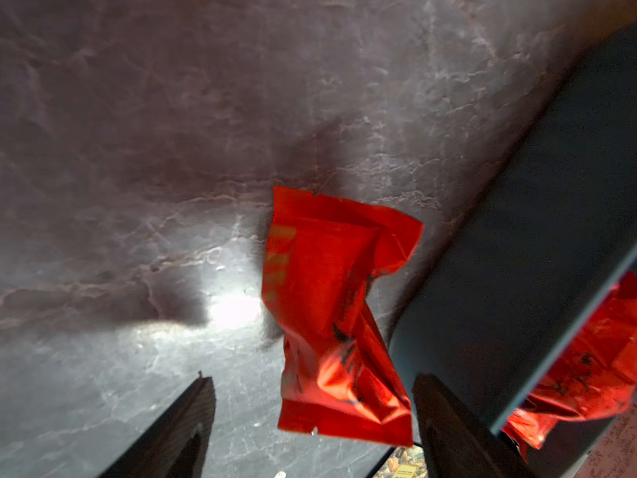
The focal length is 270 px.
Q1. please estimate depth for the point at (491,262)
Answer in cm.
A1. About 12.0 centimeters.

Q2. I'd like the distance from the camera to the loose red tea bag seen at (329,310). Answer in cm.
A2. About 8.5 centimeters.

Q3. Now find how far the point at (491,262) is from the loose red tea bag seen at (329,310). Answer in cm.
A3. About 8.2 centimeters.

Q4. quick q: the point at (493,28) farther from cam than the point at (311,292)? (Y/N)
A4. Y.

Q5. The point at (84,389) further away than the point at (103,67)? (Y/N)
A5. Y.

